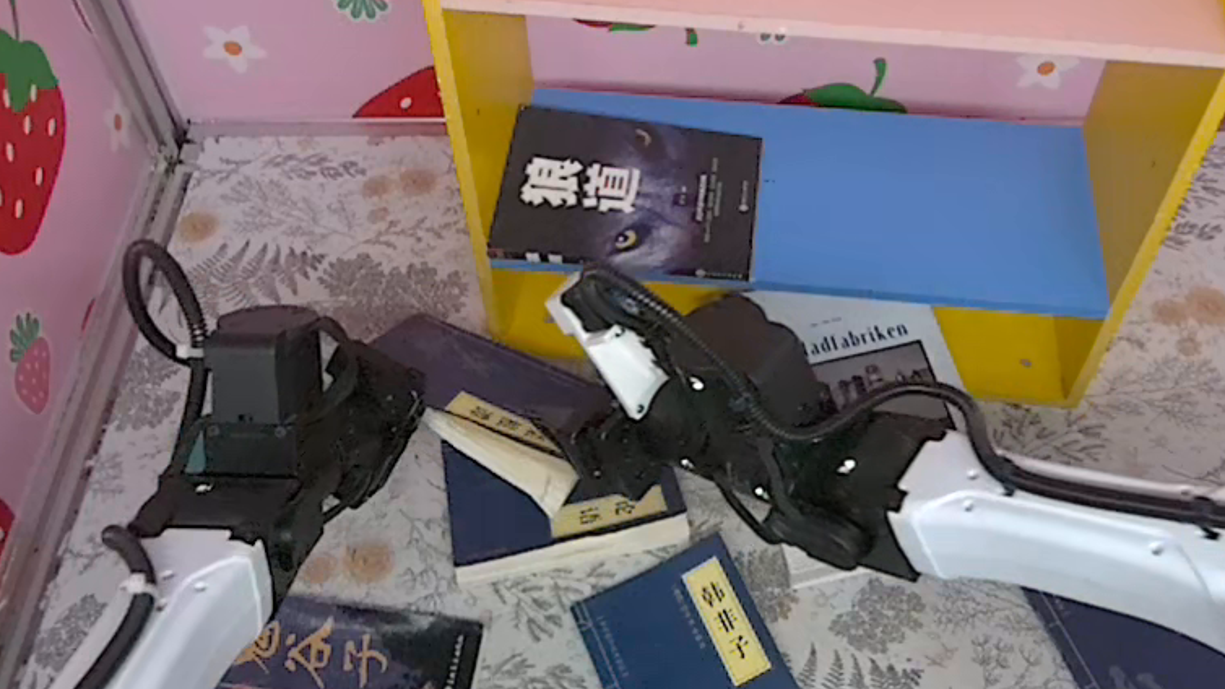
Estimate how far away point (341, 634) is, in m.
0.882
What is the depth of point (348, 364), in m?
0.781
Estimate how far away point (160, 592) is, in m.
0.550
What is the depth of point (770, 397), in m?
0.621
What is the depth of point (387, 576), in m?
0.934
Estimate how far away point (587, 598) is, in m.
0.918
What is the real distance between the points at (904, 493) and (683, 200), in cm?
41.8
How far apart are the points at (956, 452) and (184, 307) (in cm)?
42.6
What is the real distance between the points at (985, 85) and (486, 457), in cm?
68.6
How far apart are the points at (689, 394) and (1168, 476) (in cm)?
53.6
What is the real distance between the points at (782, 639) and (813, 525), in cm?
29.7
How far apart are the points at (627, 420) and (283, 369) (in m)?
0.205
